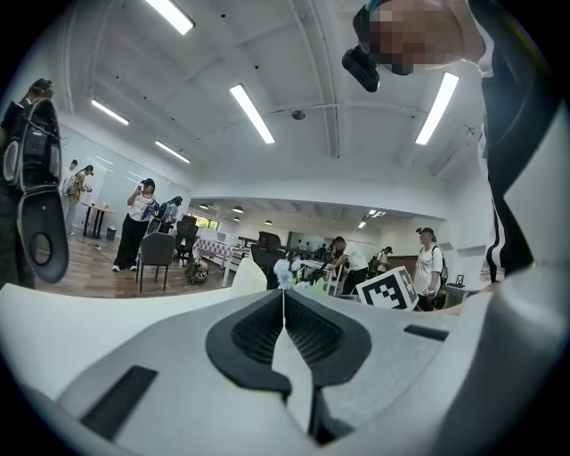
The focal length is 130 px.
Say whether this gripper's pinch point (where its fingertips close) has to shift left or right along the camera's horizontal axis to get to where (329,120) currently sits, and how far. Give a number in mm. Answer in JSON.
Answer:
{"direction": "right", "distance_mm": 892}

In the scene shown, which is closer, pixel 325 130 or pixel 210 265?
pixel 325 130

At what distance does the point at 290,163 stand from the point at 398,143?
2718mm

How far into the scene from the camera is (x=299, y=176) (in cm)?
340.4

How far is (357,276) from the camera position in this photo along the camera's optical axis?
96.48 inches

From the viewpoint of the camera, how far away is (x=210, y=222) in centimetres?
598.7

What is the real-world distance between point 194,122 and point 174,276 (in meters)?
4.024

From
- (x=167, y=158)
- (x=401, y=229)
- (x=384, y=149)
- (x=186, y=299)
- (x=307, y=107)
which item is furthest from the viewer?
(x=401, y=229)

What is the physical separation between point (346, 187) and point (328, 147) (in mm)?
1062

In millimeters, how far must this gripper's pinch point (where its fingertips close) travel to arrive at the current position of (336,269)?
3054

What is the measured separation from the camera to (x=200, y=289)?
2.038m

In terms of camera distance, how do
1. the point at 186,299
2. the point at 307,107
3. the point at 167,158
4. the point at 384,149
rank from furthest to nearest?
the point at 167,158 → the point at 384,149 → the point at 307,107 → the point at 186,299

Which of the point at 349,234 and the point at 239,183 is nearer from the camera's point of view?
the point at 239,183

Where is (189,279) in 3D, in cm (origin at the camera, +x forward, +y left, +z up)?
(230.8, 192.1, -108.8)

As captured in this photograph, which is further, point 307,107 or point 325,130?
point 325,130

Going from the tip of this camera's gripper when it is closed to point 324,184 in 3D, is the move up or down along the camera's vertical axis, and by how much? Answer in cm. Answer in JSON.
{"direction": "up", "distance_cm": 107.0}

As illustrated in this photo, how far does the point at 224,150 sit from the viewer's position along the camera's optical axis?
4.056m

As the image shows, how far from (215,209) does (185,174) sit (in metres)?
2.035

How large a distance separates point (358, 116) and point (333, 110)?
0.520m

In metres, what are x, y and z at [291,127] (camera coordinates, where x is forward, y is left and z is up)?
(2.727, -0.196, 2.309)

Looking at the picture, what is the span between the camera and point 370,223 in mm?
4954

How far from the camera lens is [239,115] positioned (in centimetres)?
258.7

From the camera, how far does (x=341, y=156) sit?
3.078m

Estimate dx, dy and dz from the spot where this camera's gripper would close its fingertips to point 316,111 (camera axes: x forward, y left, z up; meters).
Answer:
(2.045, -0.656, 2.339)

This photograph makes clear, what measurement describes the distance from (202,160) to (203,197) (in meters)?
1.535

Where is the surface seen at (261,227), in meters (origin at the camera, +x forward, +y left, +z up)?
(5.673, 0.939, -0.061)

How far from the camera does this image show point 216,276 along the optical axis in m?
2.939
